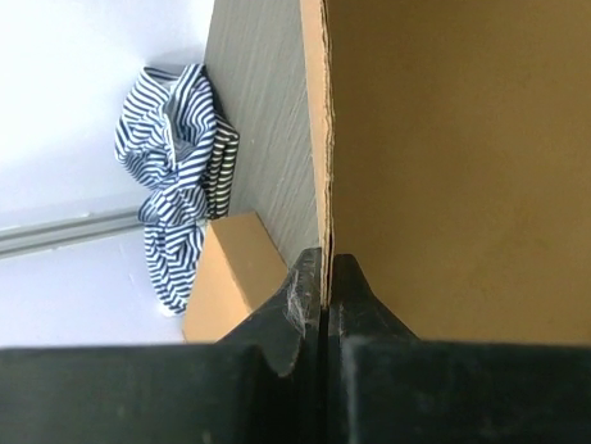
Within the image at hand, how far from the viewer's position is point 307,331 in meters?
0.087

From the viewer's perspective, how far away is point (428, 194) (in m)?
0.188

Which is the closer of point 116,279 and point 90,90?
point 90,90

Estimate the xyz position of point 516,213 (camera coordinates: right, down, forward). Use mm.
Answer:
(97, -4, 215)

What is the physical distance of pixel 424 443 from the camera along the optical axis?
0.101 feet

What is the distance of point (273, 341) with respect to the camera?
0.269 feet

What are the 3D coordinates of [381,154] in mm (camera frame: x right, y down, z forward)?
(30, -24, 174)

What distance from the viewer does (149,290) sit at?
803 mm

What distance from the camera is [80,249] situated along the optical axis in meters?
0.811

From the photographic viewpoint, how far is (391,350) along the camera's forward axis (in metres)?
0.035

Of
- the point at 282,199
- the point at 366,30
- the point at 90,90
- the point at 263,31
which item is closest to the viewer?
the point at 366,30

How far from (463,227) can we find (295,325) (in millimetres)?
131

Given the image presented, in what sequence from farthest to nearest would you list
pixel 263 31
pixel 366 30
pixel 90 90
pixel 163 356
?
pixel 90 90, pixel 263 31, pixel 366 30, pixel 163 356

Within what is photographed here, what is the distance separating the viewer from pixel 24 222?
2.551ft

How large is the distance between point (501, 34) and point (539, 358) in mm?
191

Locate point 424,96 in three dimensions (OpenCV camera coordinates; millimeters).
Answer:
(47, -46, 179)

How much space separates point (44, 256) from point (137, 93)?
1.033ft

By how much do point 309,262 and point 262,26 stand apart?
17.28 inches

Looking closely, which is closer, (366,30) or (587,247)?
(366,30)

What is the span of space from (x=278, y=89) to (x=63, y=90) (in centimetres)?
30.0

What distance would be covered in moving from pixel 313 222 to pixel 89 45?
35.1cm

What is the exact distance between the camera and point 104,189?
2.612 ft

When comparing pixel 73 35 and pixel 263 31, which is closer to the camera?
pixel 263 31
